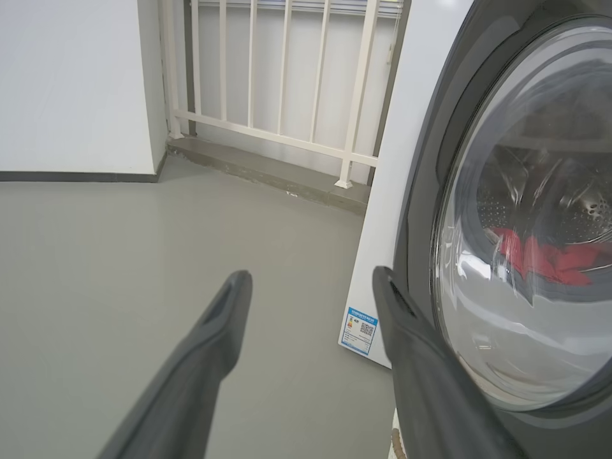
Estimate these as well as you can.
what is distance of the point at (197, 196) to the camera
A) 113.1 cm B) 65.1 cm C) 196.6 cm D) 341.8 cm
A
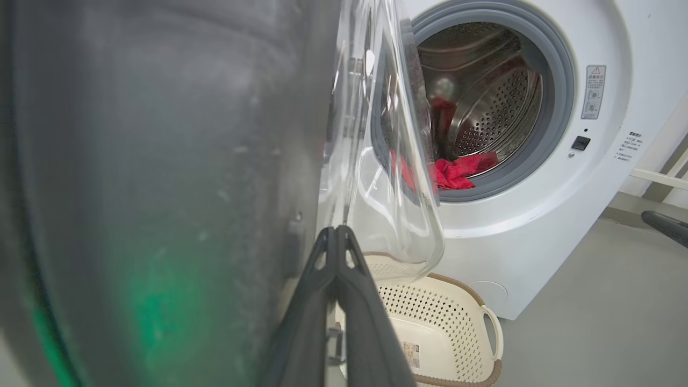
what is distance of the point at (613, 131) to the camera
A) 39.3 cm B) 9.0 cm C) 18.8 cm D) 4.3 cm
A
